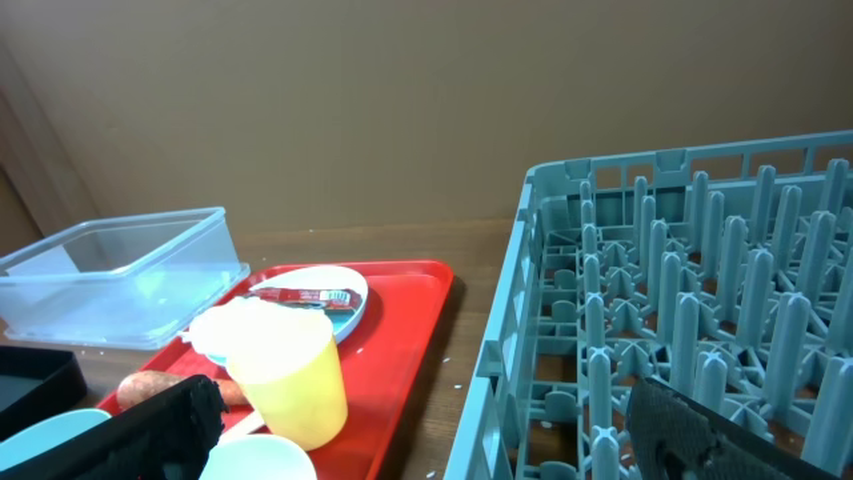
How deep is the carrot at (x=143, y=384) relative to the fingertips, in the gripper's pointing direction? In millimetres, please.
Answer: 222 mm.
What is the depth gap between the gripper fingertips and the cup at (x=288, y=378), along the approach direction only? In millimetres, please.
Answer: 145 mm.
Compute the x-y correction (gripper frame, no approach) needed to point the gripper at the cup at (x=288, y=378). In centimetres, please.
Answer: Left by 8.8 cm and down by 12.7 cm.
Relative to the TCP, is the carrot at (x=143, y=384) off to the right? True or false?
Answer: False.
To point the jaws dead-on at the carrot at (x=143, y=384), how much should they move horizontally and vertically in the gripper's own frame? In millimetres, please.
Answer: Left by 252 mm and down by 207 mm.
